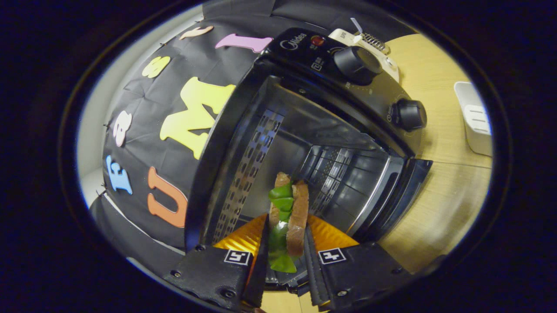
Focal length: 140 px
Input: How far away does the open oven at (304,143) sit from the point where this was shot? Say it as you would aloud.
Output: thirty-three centimetres
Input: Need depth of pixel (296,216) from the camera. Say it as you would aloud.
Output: eleven centimetres
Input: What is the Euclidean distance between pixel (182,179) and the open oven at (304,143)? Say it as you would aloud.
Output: fifty-four centimetres
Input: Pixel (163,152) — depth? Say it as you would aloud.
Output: fifty centimetres
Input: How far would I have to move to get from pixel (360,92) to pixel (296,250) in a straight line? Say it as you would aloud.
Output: fifteen centimetres
